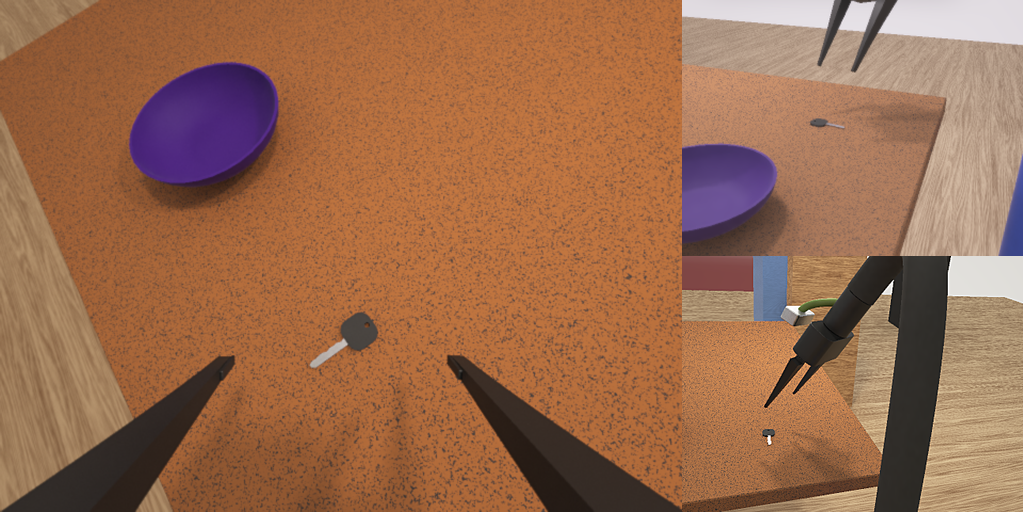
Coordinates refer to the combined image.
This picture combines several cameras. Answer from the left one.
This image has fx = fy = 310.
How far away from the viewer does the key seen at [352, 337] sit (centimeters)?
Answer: 22.8 centimeters
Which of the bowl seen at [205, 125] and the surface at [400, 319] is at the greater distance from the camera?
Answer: the bowl seen at [205, 125]
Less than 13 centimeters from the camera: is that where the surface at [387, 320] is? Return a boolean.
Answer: false
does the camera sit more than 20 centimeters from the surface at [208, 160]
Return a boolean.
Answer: true
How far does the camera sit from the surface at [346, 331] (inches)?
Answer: 9.1 inches
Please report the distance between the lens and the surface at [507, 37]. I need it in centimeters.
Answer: 32.6 centimeters
